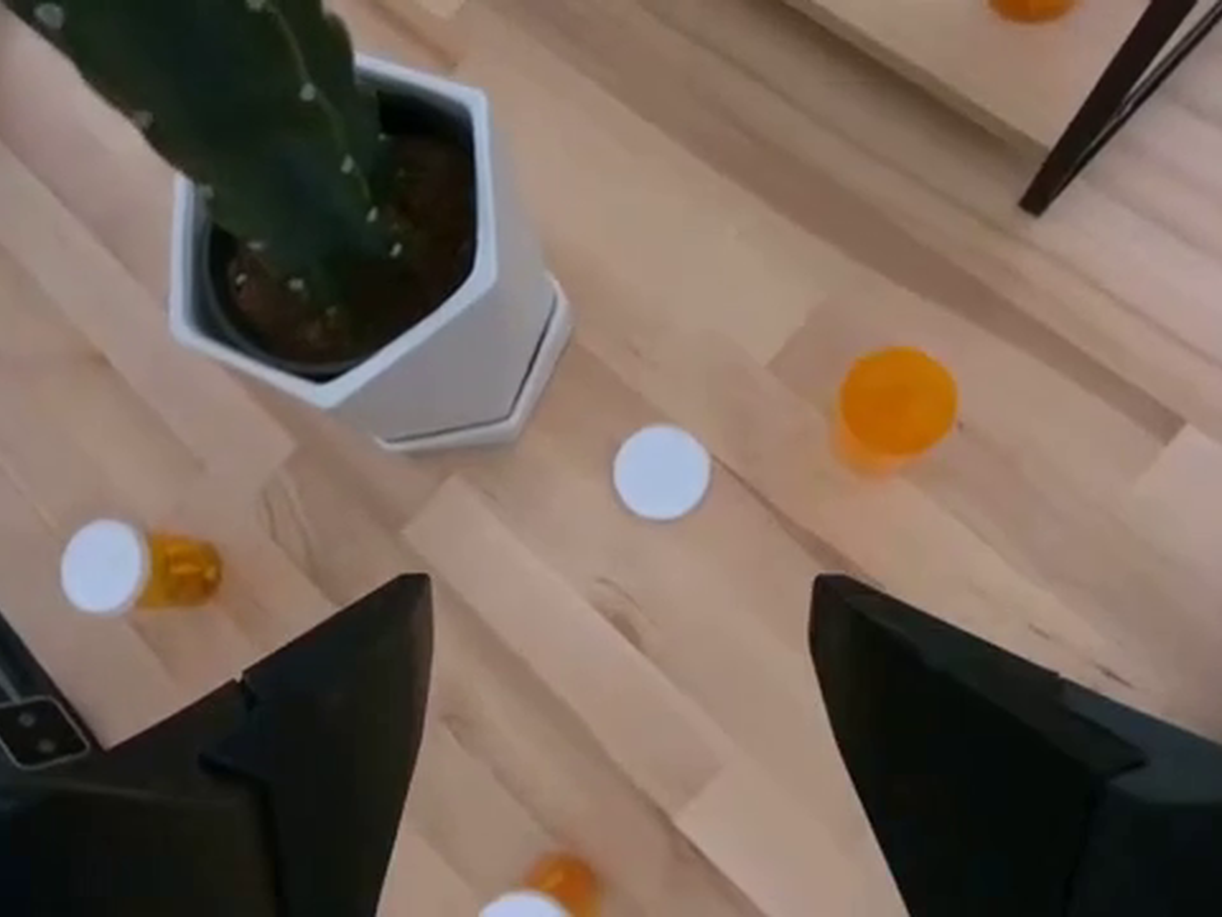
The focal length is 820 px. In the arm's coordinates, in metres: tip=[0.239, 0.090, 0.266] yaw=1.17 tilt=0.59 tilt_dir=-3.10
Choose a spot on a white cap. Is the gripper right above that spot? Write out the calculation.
White cap: at (105, 556)
Going straight down, the gripper lands at: (744, 601)
Offset right in the image ~ -0.291 m
Offset up in the image ~ 0.019 m
Image right, in the arm's axes = (cos(yaw), sin(yaw)) = (cos(1.17), sin(1.17)) = (0.390, 0.921)
Image up, in the arm's axes = (-sin(yaw), cos(yaw)) = (-0.921, 0.390)
Move = offset right * image right + offset up * image up = -0.291 * (0.390, 0.921) + 0.019 * (-0.921, 0.390) = (-0.131, -0.261) m
Target = tip + move = (0.239, 0.090) + (-0.131, -0.261) = (0.108, -0.171) m
Distance to move = sqrt((-0.131)**2 + (-0.261)**2) = 0.292 m
Lined up (within 0.02 m)? 0.292 >= 0.02, so no
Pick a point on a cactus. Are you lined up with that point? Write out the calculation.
Cactus: at (222, 72)
Going straight down, the gripper lands at: (744, 601)
Offset right in the image ~ -0.096 m
Offset up in the image ~ 0.115 m
Image right, in the arm's axes = (cos(yaw), sin(yaw)) = (cos(1.17), sin(1.17)) = (0.390, 0.921)
Image up, in the arm's axes = (-sin(yaw), cos(yaw)) = (-0.921, 0.390)
Move = offset right * image right + offset up * image up = -0.096 * (0.390, 0.921) + 0.115 * (-0.921, 0.390) = (-0.143, -0.044) m
Target = tip + move = (0.239, 0.090) + (-0.143, -0.044) = (0.096, 0.046) m
Distance to move = sqrt((-0.143)**2 + (-0.044)**2) = 0.150 m
Lined up (within 0.02 m)? 0.150 >= 0.02, so no
